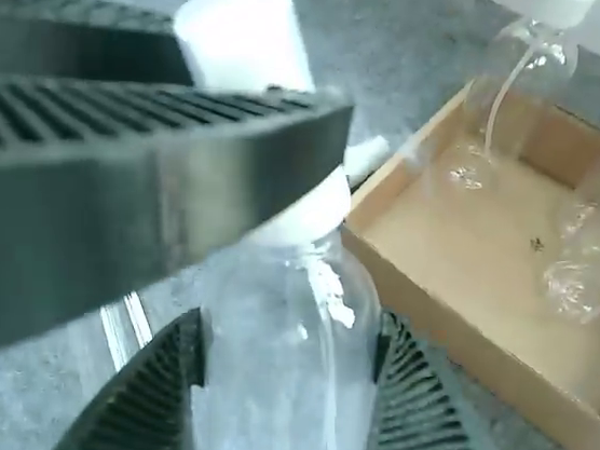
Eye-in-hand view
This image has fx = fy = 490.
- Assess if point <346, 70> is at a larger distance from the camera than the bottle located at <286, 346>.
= yes
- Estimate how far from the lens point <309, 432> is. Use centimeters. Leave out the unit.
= 12.6
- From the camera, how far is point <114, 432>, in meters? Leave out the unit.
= 0.077
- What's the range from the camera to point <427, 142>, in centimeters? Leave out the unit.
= 26.8
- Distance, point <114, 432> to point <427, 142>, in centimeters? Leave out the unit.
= 22.9
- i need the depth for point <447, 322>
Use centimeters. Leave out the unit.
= 20.5
